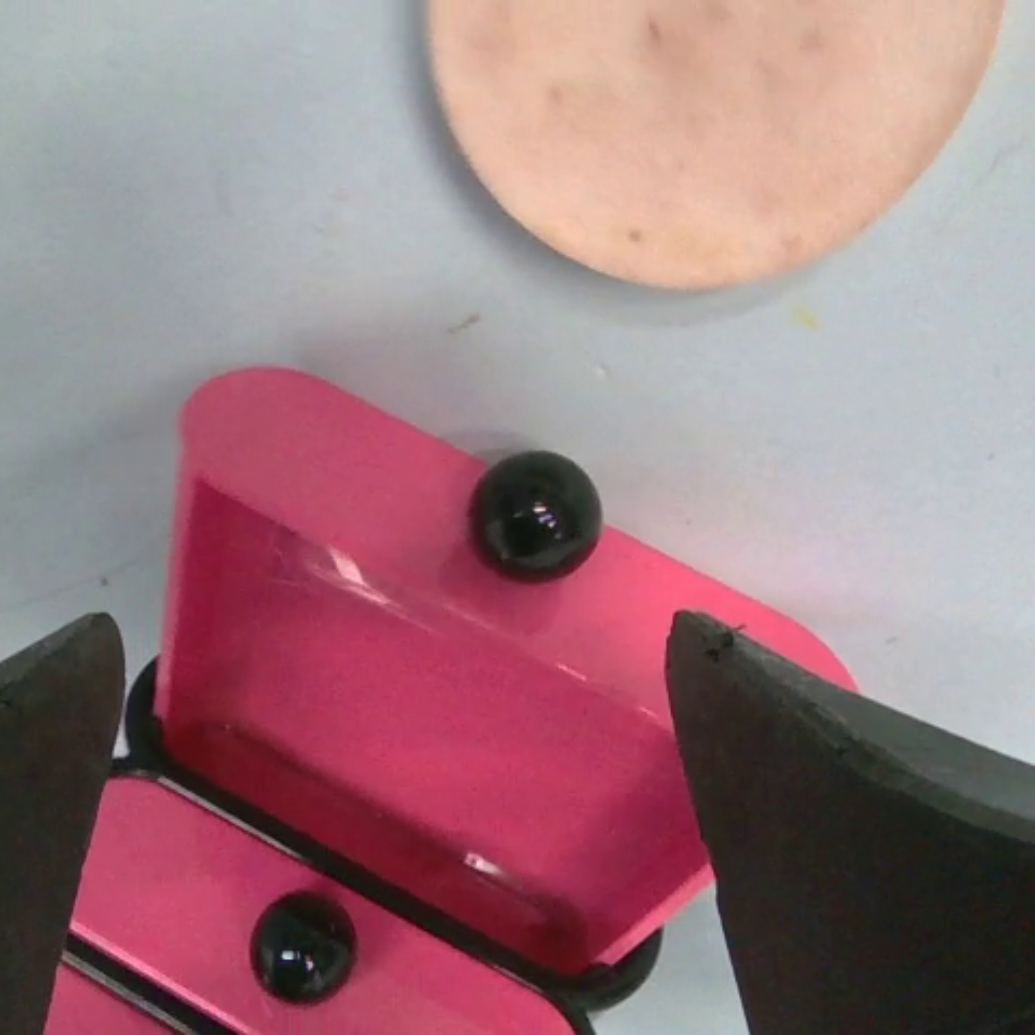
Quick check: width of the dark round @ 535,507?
2.8 cm
